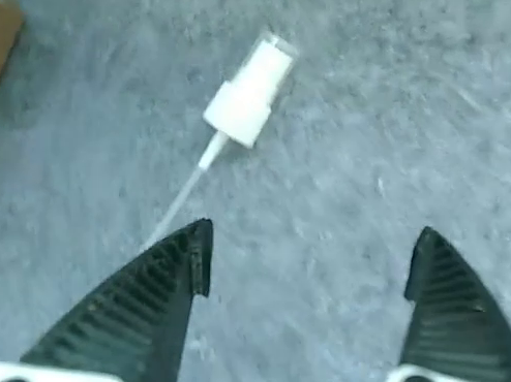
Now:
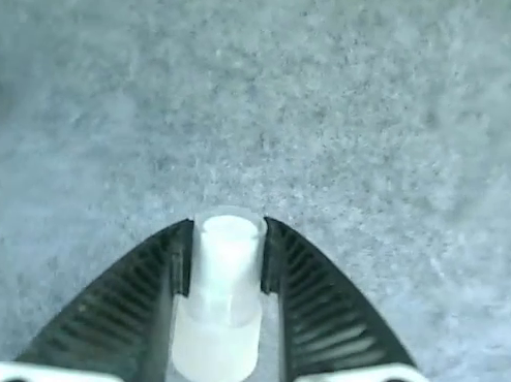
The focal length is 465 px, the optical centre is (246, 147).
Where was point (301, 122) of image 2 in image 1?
[303, 0]
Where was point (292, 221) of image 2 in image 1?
[320, 95]
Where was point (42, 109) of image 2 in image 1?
[81, 59]
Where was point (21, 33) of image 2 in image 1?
out of view
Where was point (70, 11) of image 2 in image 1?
out of view
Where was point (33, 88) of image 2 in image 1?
[68, 42]
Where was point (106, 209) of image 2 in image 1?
[154, 131]
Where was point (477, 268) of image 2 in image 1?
[510, 91]
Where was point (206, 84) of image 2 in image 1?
out of view
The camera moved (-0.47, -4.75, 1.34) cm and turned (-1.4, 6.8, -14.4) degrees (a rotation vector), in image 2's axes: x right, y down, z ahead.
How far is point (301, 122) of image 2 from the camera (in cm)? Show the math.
Match in image 1: (303, 0)
Lens distortion: small
With the camera's turn undone = (303, 0) rotated by (1.4, -6.8, 14.4) degrees = (284, 1)
Shift in y = 1 - 122 = -121 px
Pixels from centre = 1 - 147 = -146 px
Depth = (focal length * move down - pixels from centre * move ahead) / shift = (465 * (-4.75) - (-146) * 1.34) / (-121) = (-2208.75 - (-195.64)) / (-121) = -2013.11 / (-121) = 16.6 cm
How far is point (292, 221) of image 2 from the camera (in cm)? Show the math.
Match in image 1: (320, 95)
Lens distortion: small
With the camera's turn undone = (320, 95) rotated by (1.4, -6.8, 14.4) degrees = (277, 97)
Shift in y = 97 - 221 = -124 px
Pixels from centre = 97 - 147 = -50 px
Depth = (focal length * move down - pixels from centre * move ahead) / shift = (465 * (-4.75) - (-50) * 1.34) / (-124) = (-2208.75 - (-67)) / (-124) = -2141.75 / (-124) = 17.3 cm
